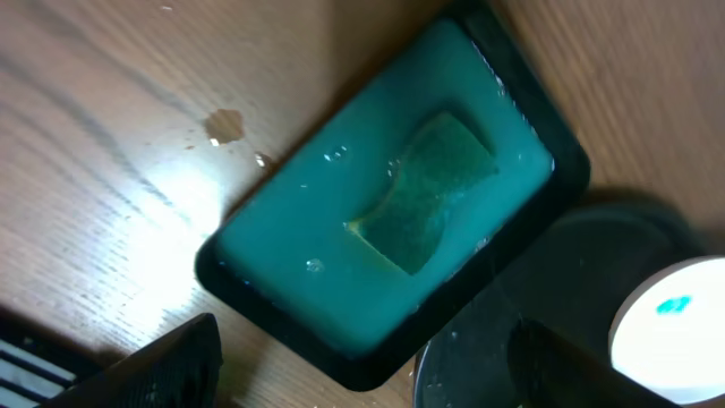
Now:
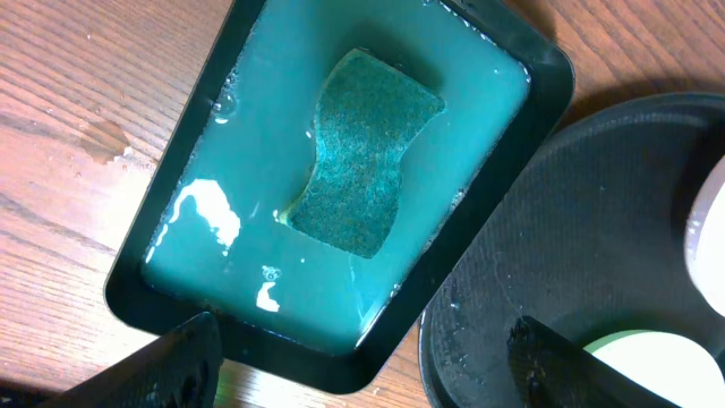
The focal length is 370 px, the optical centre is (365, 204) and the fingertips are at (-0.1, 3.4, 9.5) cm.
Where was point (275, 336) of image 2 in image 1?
[304, 326]
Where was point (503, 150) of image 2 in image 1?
[525, 215]
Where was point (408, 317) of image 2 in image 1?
[426, 333]
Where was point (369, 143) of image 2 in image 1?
[442, 185]
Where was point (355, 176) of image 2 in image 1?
[423, 207]
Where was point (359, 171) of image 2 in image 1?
[427, 204]
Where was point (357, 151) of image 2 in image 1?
[430, 188]
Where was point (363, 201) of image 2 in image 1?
[422, 228]
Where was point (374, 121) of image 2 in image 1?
[449, 169]
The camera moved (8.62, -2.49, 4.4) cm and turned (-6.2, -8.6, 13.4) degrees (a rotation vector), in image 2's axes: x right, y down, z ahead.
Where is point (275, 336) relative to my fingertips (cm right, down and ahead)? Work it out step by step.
Match in image 1: (304, 326)
Lens distortion: small
Without the rotation = (304, 326) rotated by (6.2, 8.6, -13.4) degrees = (385, 286)
Disparity in x = 385 − 275 = 110 px
Pixels from centre = 385 − 365 = 20 px
Depth = (focal length × move right − pixels from centre × move ahead) / disparity = (370 × 8.62 − 20 × 4.4) / 110 = (3189.4 − 88) / 110 = 3101.4 / 110 = 28.2 cm
Right of the camera = (x − centre x) × depth / focal length = (275 − 365) × 28.2 / 370 = -6.9 cm
Down from the camera = (y − centre y) × depth / focal length = (336 − 204) × 28.2 / 370 = 10.1 cm
Offset = (right, down, depth) − fingertips = (-6.9, 10.1, 28.2) − (-0.1, 3.4, 9.5) = (-6.8, 6.7, 18.7) cm
If I closed now, would that point be between the fingertips? no
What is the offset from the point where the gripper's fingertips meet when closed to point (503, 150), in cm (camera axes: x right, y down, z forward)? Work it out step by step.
Match in image 1: (525, 215)
Lens distortion: small
Without the rotation = (525, 215) rotated by (6.2, 8.6, -13.4) degrees = (590, 127)
Disparity in x = 590 − 503 = 87 px
Pixels from centre = 590 − 365 = 225 px
Depth = (focal length × move right − pixels from centre × move ahead) / disparity = (370 × 8.62 − 225 × 4.4) / 87 = (3189.4 − 990) / 87 = 2199.4 / 87 = 25.3 cm
Right of the camera = (x − centre x) × depth / focal length = (503 − 365) × 25.3 / 370 = 9.4 cm
Down from the camera = (y − centre y) × depth / focal length = (150 − 204) × 25.3 / 370 = -3.7 cm
Offset = (right, down, depth) − fingertips = (9.4, -3.7, 25.3) − (-0.1, 3.4, 9.5) = (9.5, -7.1, 15.8) cm
If I closed now, would that point be between the fingertips? no
